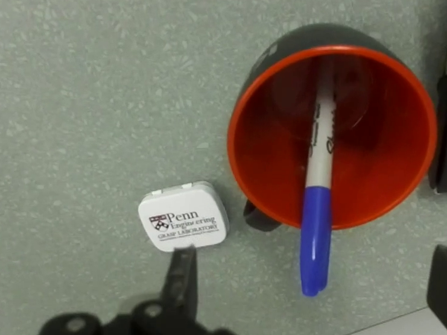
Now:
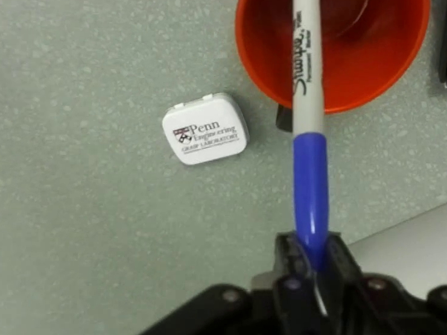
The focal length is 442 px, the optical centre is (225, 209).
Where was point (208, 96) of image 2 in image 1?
[187, 184]
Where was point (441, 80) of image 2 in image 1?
[431, 185]
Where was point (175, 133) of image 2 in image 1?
[152, 220]
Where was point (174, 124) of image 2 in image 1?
[150, 211]
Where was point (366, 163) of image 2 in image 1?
[353, 259]
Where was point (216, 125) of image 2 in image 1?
[195, 214]
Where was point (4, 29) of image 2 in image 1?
out of view
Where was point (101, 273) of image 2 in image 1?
out of view
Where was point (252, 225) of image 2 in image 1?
[232, 312]
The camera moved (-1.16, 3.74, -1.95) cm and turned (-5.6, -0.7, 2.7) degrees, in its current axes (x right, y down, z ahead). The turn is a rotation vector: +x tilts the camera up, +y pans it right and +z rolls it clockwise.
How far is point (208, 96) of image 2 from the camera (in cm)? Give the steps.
Match in image 1: (187, 184)
Lens distortion: small
Without the rotation = (187, 184) rotated by (5.6, 0.7, -2.7) degrees = (190, 142)
Parallax in y = 142 - 96 = 46 px
Pixels from centre = 142 - 209 = -67 px
Depth = (focal length * move down - pixels from centre * move ahead) / parallax = (442 * 3.74 - (-67) * (-1.95)) / 46 = (1653.08 - 130.65) / 46 = 1522.43 / 46 = 33.1 cm
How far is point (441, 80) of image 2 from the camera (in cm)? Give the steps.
Match in image 1: (431, 185)
Lens distortion: small
Without the rotation = (431, 185) rotated by (5.6, 0.7, -2.7) degrees = (438, 131)
Parallax in y = 131 - 80 = 51 px
Pixels from centre = 131 - 209 = -78 px
Depth = (focal length * move down - pixels from centre * move ahead) / parallax = (442 * 3.74 - (-78) * (-1.95)) / 51 = (1653.08 - 152.1) / 51 = 1500.98 / 51 = 29.4 cm
